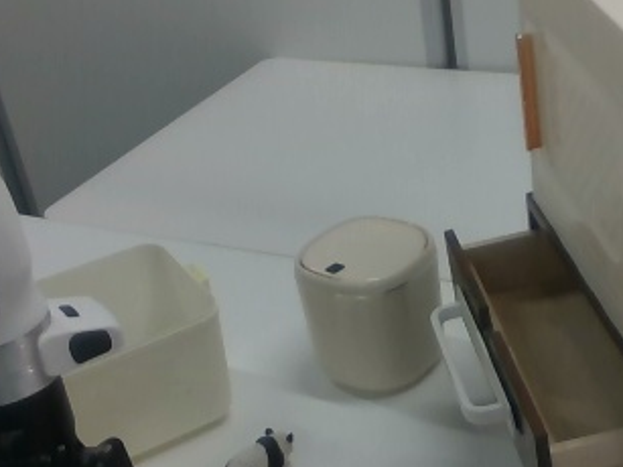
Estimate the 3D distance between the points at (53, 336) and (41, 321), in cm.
1.3
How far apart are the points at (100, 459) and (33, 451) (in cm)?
4.9
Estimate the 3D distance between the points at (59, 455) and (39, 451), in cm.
2.3
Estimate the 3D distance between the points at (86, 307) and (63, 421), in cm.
8.7
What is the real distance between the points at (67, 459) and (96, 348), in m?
0.092
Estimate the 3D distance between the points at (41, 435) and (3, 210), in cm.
17.5
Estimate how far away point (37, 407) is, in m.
0.900
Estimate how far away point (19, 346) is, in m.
0.867
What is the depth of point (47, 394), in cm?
90.6
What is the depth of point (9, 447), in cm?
90.5
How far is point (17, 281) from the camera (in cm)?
85.6
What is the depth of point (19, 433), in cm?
90.1
